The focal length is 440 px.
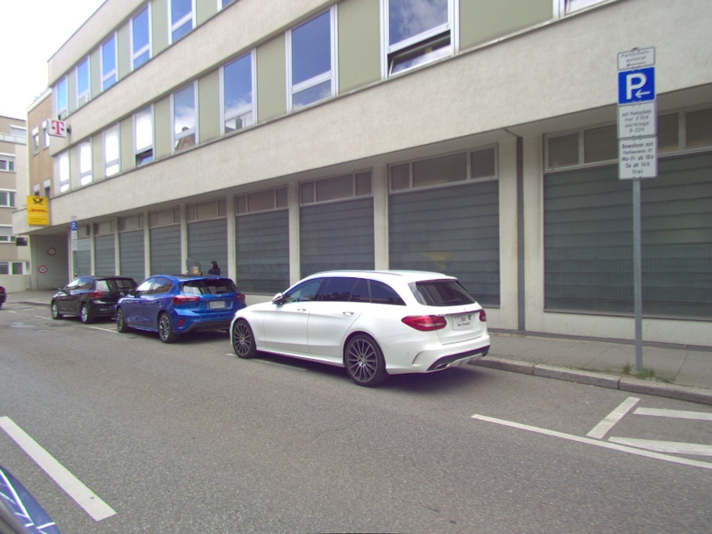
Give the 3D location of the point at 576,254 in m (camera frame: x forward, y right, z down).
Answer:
(8.38, 4.18, -0.23)

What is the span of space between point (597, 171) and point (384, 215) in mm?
4868

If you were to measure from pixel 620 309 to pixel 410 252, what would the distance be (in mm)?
4649

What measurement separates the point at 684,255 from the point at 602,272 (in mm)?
1234

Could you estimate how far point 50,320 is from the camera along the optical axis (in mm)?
15365

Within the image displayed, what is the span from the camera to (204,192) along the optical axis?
15068mm

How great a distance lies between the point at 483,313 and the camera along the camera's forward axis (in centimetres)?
584

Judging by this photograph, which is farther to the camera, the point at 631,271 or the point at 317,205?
the point at 317,205

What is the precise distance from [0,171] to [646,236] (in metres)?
44.0

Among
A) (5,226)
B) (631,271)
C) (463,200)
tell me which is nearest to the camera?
(631,271)

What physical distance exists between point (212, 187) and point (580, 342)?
38.8ft

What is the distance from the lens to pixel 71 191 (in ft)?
80.3

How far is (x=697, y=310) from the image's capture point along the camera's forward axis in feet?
23.3

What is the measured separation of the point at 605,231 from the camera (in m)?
7.93

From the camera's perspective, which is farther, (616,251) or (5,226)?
(5,226)

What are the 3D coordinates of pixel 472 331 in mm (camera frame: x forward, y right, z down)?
(5567, 1472, 790)

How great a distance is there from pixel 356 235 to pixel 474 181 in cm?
357

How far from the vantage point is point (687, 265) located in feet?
23.6

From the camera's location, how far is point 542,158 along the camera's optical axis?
28.3ft

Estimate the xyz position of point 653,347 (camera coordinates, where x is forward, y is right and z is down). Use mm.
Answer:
(6999, 4731, 1247)

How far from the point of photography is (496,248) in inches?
369

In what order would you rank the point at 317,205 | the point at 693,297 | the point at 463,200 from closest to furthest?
1. the point at 693,297
2. the point at 463,200
3. the point at 317,205

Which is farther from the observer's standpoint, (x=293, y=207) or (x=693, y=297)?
(x=293, y=207)
